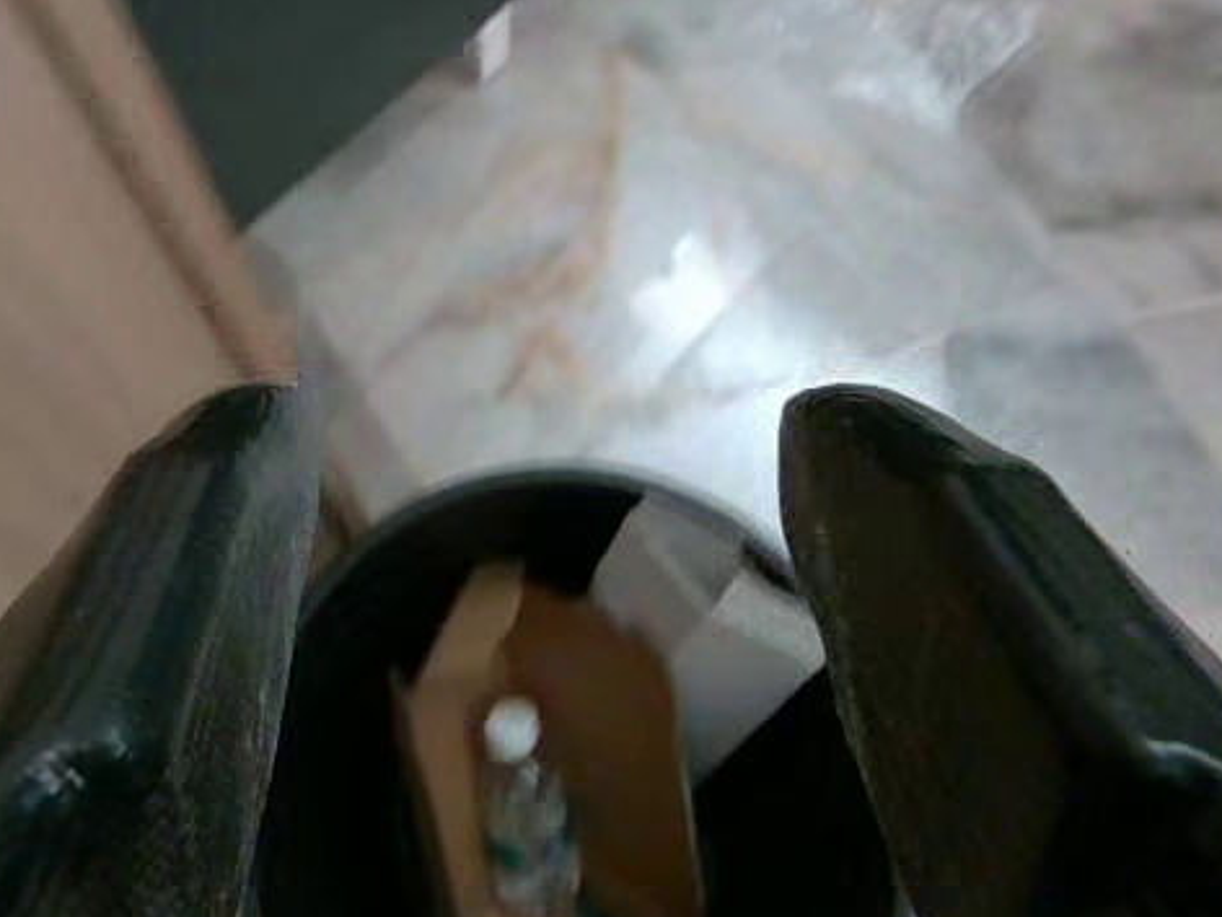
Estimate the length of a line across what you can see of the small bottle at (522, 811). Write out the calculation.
Physical span ≈ 5.0 cm
Edge pixels: (484, 817), (566, 805)
Span in pixels = √((566 − 484)² + (817 − 805)²) = 83 px
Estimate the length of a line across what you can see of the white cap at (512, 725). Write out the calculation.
Physical span ≈ 3.5 cm
Edge pixels: (512, 698), (512, 762)
Span in pixels = 762 − 698 = 64 px
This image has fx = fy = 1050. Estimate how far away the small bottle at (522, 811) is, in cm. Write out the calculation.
Depth = focal length × physical span / span in pixels = 1050 × 5.0 / 83 = 63.3 cm
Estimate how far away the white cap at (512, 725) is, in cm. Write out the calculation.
Depth = focal length × physical span / span in pixels = 1050 × 3.5 / 64 = 57.4 cm
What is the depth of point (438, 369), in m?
0.867
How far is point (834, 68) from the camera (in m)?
0.980
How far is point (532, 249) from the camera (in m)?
0.911
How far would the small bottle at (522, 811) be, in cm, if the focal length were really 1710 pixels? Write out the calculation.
Depth = focal length × physical span / span in pixels = 1710 × 5.0 / 83 = 103.0 cm
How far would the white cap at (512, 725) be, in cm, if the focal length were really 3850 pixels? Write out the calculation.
Depth = focal length × physical span / span in pixels = 3850 × 3.5 / 64 = 210.5 cm
